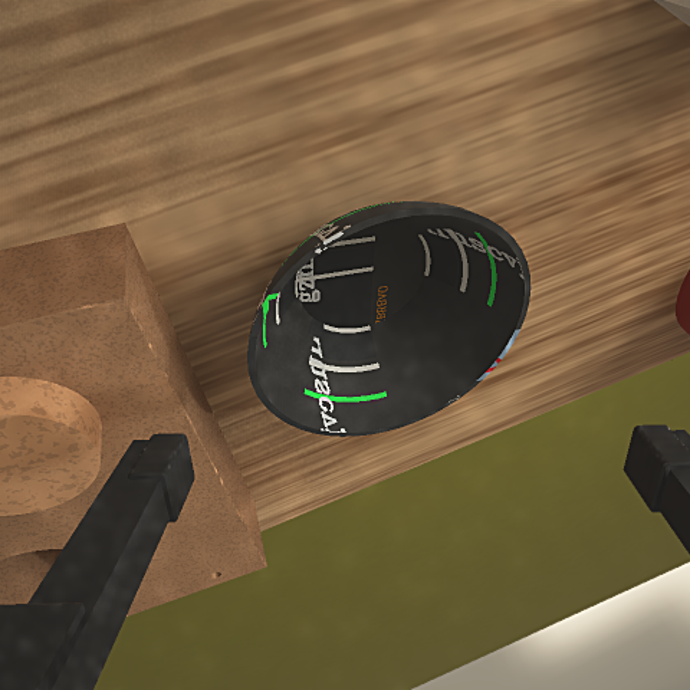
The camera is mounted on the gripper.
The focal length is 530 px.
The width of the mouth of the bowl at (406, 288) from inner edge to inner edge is 93 millimetres.
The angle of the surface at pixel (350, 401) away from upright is 27°.
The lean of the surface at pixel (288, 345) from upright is 34°.
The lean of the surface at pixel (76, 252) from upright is 0°.
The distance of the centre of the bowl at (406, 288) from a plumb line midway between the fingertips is 22 millimetres.
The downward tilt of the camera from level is 44°.
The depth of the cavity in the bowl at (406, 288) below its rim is 36 millimetres.
